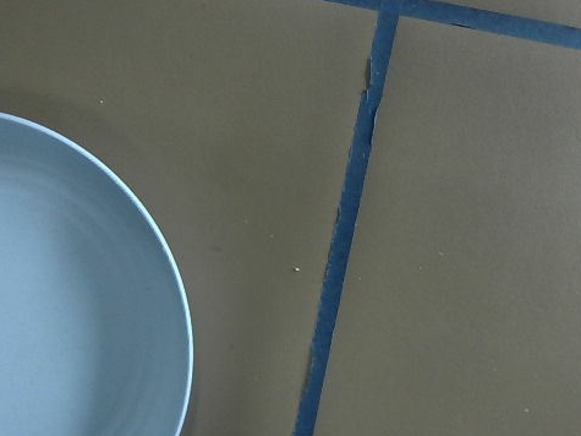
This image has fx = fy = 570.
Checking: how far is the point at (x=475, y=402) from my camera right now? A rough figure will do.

29cm.

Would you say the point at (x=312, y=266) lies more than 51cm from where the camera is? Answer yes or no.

No.

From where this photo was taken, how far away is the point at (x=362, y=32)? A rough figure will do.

28cm.

